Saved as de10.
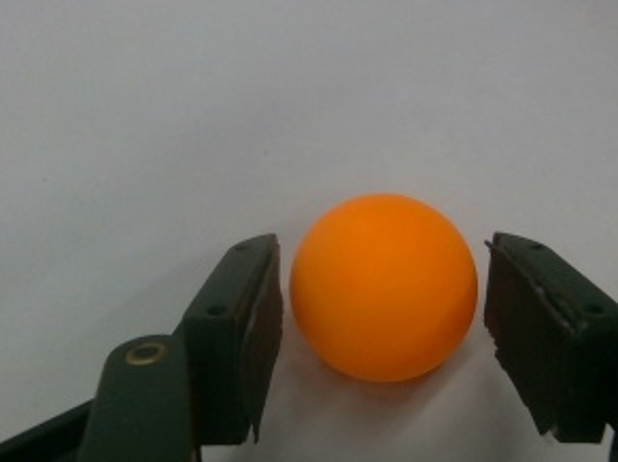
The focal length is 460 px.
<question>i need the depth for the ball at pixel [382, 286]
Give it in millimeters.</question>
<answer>72</answer>
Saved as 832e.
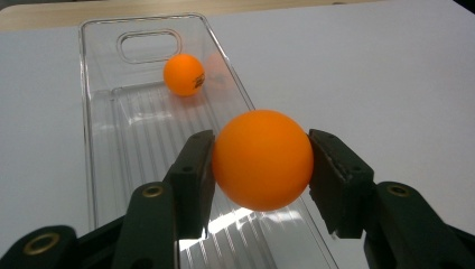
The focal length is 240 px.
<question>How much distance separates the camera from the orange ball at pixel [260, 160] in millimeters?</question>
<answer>71</answer>
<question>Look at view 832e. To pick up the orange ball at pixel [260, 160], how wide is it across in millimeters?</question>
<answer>34</answer>
